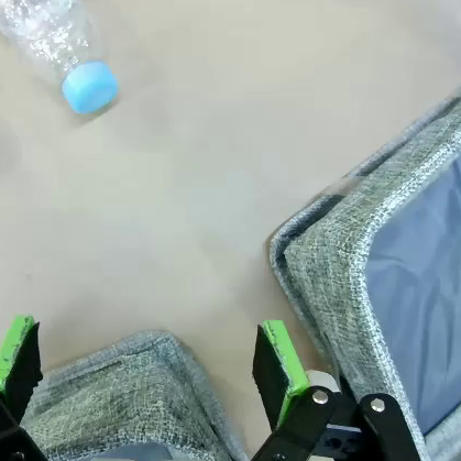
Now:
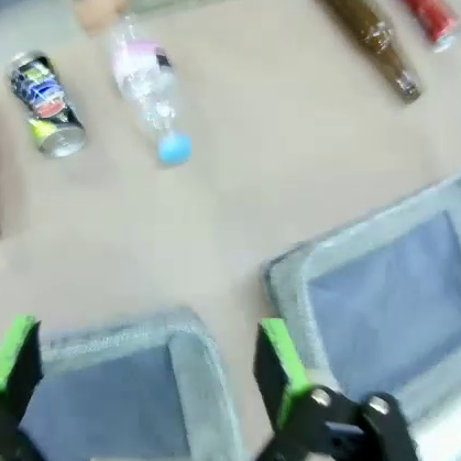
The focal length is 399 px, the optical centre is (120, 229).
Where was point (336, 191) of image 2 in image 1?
[359, 105]
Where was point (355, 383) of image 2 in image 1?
[432, 388]
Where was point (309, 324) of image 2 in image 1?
[378, 363]
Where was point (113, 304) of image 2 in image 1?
[50, 346]
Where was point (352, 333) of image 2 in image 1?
[421, 319]
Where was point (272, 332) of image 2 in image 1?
on the gripper
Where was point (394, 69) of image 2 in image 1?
out of view
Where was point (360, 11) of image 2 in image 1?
out of view
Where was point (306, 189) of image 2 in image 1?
[315, 109]
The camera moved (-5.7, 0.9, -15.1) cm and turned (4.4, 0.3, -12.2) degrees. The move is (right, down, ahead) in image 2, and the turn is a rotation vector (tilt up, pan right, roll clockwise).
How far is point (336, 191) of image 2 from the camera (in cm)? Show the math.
Same point in image 1: (359, 105)
Lens distortion: too large to triangulate
Depth ~ 38.7 cm
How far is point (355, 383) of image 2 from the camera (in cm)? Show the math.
Same point in image 1: (432, 388)
Lens distortion: too large to triangulate
Depth ~ 34.2 cm
